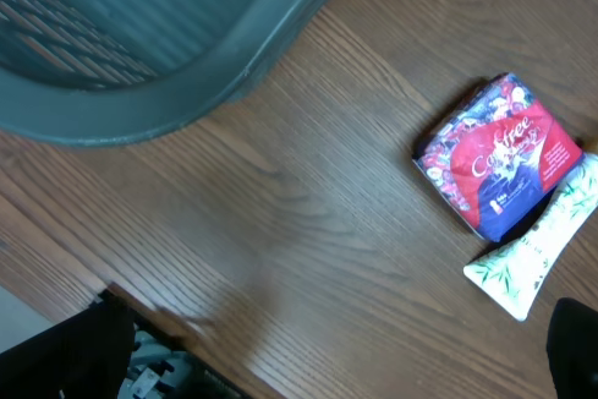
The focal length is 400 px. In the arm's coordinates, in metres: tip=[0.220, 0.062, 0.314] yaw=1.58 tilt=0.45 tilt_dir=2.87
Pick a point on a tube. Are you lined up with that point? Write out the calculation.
Tube: pixel (510, 271)
Going straight down, the gripper lands at: (292, 202)
Gap right in the picture ~ 0.218 m
Gap up in the picture ~ -0.066 m
Picture right, in the arm's axes = (cos(yaw), sin(yaw)) = (cos(1.58), sin(1.58)) = (-0.009, 1.000)
Picture up, in the arm's axes = (-sin(yaw), cos(yaw)) = (-1.000, -0.009)
Move = gap right * picture right + gap up * picture up = 0.218 * (-0.009, 1.000) + (-0.066) * (-1.000, -0.009) = (0.064, 0.219) m
Target = tip + move = (0.220, 0.062) + (0.064, 0.219) = (0.284, 0.281) m
Length of the move = sqrt(0.064**2 + 0.219**2) = 0.228 m
Lined up (within 0.02 m)? 0.228 >= 0.02, so no
